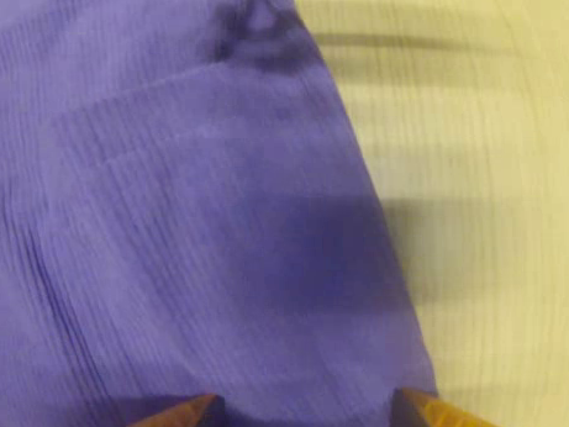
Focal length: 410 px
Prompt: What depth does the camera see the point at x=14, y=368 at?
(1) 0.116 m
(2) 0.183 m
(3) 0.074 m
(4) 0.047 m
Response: 1

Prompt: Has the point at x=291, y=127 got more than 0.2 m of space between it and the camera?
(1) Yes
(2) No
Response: 2

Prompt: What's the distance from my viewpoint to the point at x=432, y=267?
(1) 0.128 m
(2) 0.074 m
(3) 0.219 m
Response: 1

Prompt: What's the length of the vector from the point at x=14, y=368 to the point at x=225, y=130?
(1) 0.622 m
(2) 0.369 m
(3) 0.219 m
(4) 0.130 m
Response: 4

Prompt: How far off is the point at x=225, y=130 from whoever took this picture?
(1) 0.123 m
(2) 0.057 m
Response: 1

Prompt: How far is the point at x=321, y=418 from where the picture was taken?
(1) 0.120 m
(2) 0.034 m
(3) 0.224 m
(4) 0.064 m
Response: 1

